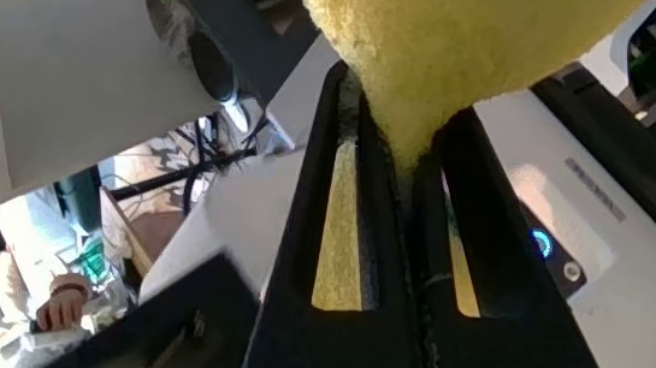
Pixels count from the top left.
Assess if the spot at [99, 55] is at a larger distance from the camera than the spot at [246, 45].
[A] No
[B] Yes

[B] Yes

Would you say the spot at [117, 366] is behind the spot at [283, 98], depth-wise, from the camera's view?
[A] No
[B] Yes

[A] No

Compute the depth of the spot at [557, 196] in camera coordinates.
[A] 23.5 centimeters
[B] 39.2 centimeters

[B] 39.2 centimeters

What is the depth value of the spot at [634, 297]?
[A] 75.1 centimeters
[B] 318.2 centimeters
[C] 36.5 centimeters
[D] 154.6 centimeters

[C] 36.5 centimeters

How far is the spot at [634, 297] to the spot at [246, 45]?
[A] 29.8 centimeters
[B] 54.9 centimeters

[A] 29.8 centimeters

